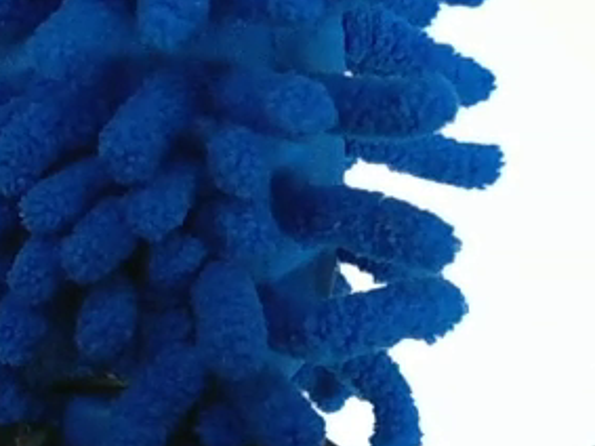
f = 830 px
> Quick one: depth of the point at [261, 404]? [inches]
3.6 in.
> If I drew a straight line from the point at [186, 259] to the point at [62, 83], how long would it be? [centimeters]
2.5 cm.
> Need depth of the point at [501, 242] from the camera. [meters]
0.307 m.
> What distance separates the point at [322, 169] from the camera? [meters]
0.100 m.
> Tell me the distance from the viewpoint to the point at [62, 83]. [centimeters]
9.2 cm.
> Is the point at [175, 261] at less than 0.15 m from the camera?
Yes.
